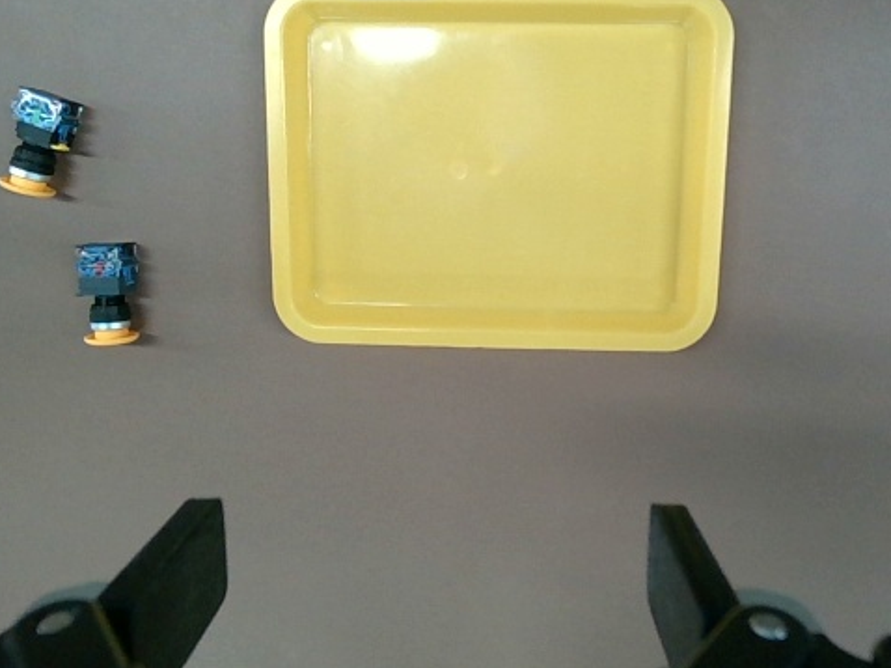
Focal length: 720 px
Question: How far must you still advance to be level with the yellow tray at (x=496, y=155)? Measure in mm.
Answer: 399

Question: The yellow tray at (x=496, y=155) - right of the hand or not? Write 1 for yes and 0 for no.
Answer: 1

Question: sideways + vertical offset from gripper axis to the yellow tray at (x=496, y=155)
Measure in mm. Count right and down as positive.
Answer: 19, -91

